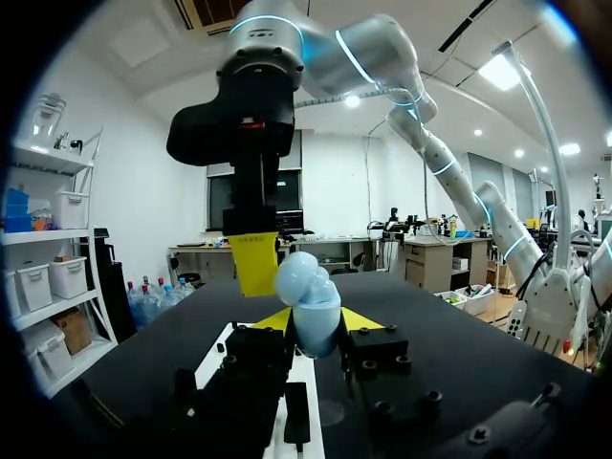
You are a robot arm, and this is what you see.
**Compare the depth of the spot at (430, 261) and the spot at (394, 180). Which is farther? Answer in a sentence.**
It would be the spot at (394, 180).

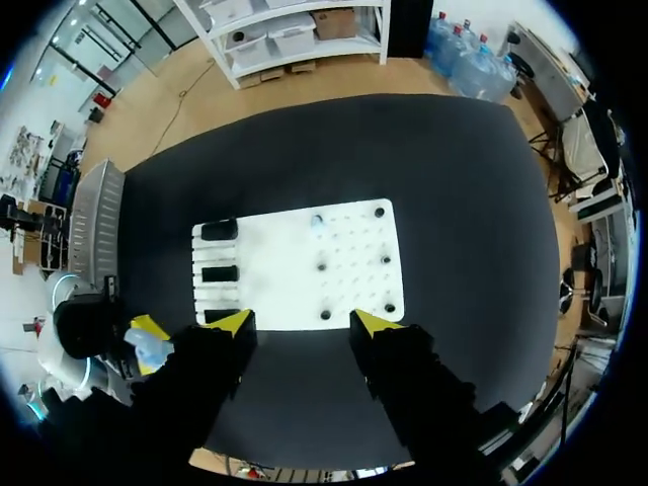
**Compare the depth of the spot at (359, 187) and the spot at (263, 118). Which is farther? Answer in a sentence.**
It would be the spot at (263, 118).

